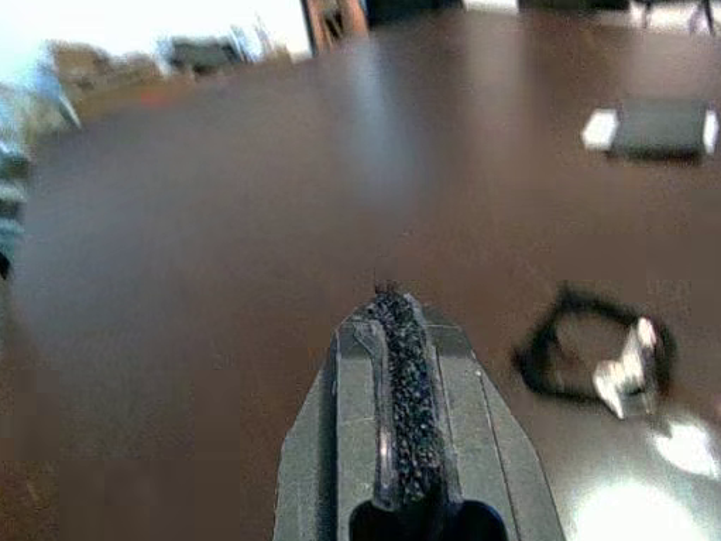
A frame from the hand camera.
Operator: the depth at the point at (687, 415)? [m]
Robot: roughly 0.205 m
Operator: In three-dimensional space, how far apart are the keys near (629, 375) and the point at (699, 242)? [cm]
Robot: roughly 10.4 cm
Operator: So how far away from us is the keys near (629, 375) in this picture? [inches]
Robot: roughly 8.8 in
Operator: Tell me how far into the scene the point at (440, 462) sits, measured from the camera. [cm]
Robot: roughly 7.2 cm
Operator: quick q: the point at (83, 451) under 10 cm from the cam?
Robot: nope
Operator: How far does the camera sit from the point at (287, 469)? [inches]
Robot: roughly 2.9 in
